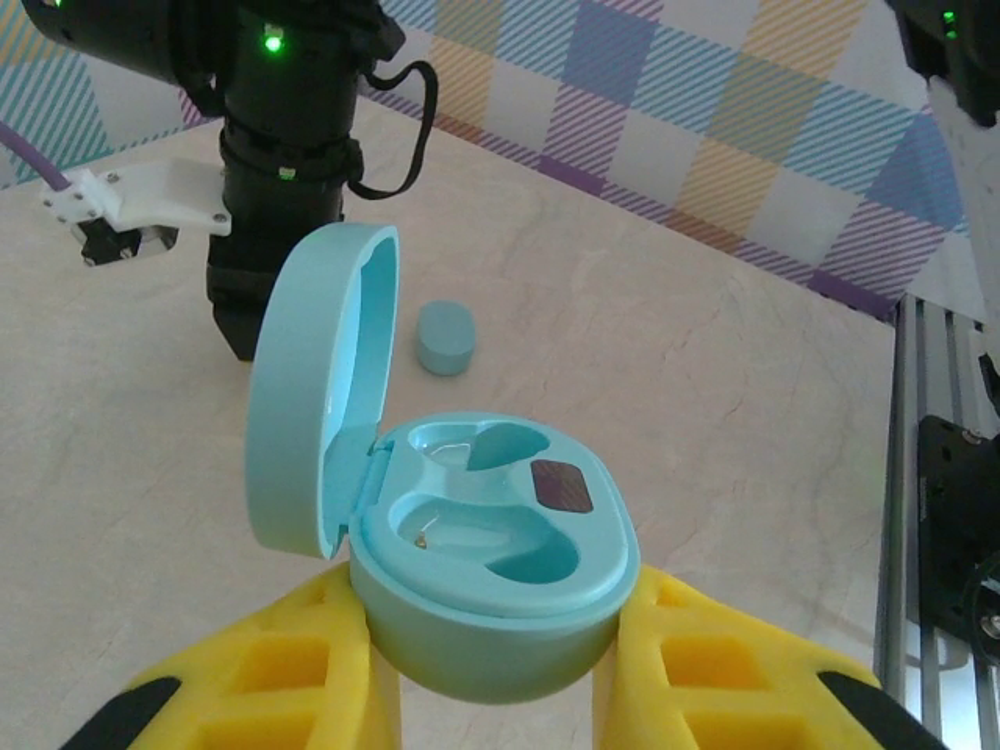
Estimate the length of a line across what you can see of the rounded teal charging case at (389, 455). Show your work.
Actual span ≈ 5.6 cm
Endpoints: (265, 315), (583, 674)
Apparent span = √((583 − 265)² + (674 − 315)²) = 480 px
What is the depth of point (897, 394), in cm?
53.0
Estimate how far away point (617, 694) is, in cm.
6.3
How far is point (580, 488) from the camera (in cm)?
9.4
